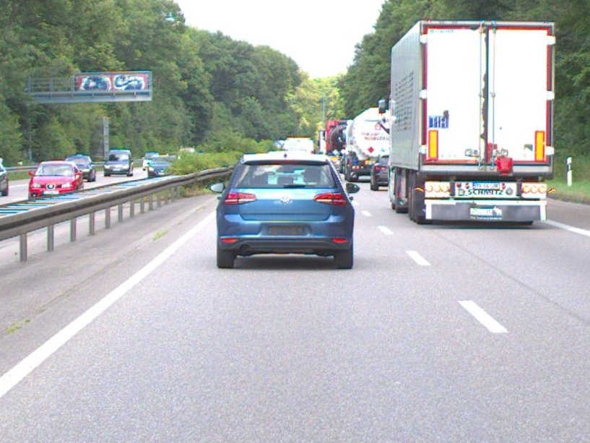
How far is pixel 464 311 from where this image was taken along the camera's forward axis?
891 inches

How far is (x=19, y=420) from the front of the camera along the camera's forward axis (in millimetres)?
13522

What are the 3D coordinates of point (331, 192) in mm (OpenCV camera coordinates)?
(435, -346, 29747)

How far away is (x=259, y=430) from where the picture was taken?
43.5ft

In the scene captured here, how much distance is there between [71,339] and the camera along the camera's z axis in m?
18.9

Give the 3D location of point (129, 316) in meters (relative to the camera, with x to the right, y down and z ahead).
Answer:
(-1.43, 0.82, 21.52)

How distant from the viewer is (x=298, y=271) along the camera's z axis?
1166 inches

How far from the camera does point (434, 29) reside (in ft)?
153

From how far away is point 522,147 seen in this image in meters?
46.5

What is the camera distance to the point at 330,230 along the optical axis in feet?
96.7

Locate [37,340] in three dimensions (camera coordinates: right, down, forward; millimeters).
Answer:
(-1960, 892, 18838)

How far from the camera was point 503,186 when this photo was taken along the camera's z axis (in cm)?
4670
